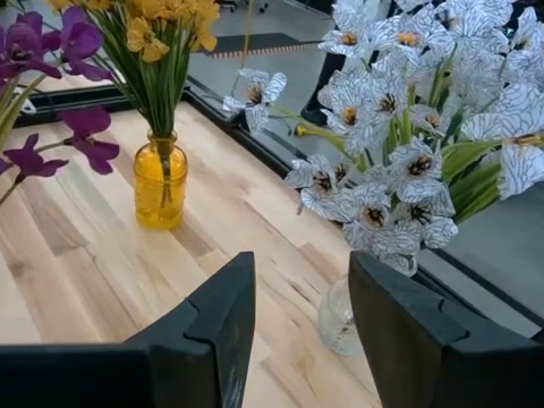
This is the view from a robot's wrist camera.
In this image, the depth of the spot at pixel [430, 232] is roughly 0.17 m.
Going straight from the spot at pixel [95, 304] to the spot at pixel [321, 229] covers 0.32 m.
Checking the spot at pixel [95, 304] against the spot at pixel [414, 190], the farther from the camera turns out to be the spot at pixel [95, 304].
